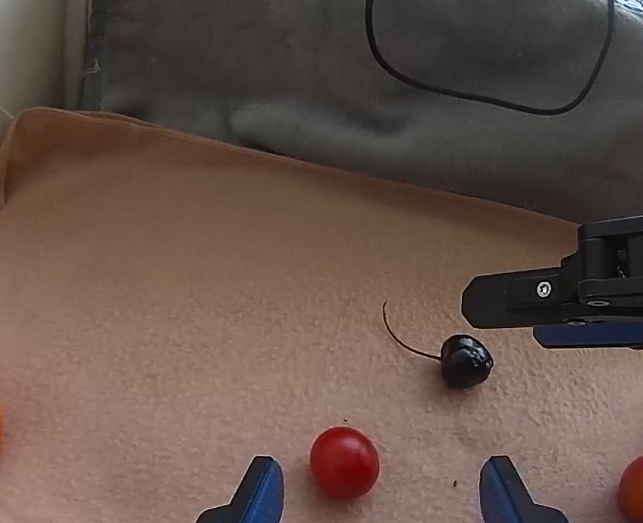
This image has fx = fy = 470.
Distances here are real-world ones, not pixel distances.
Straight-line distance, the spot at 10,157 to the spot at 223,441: 22.9 cm.
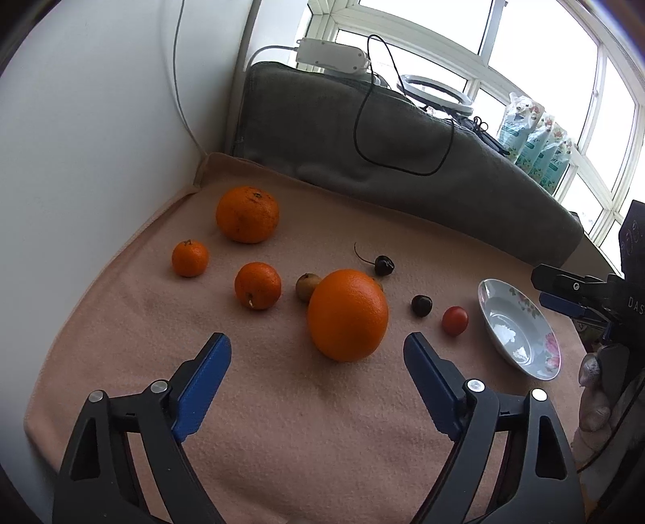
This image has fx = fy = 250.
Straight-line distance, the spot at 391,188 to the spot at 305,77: 22.8 cm.
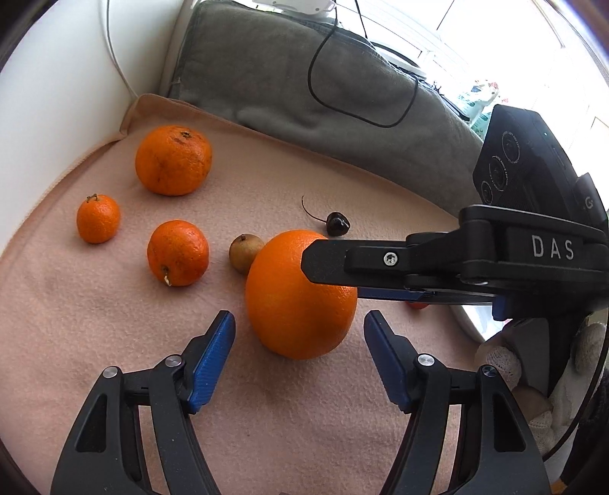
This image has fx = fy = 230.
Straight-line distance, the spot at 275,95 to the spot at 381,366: 33.1 cm.
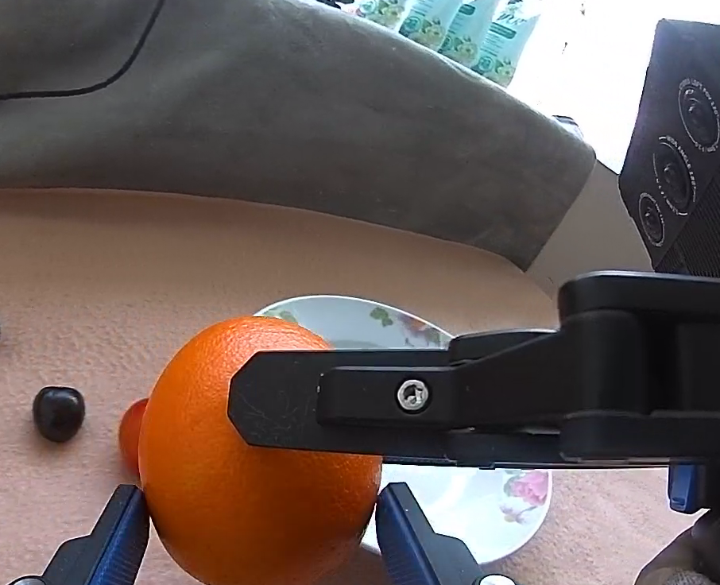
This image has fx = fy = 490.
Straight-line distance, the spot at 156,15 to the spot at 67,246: 16.6 cm.
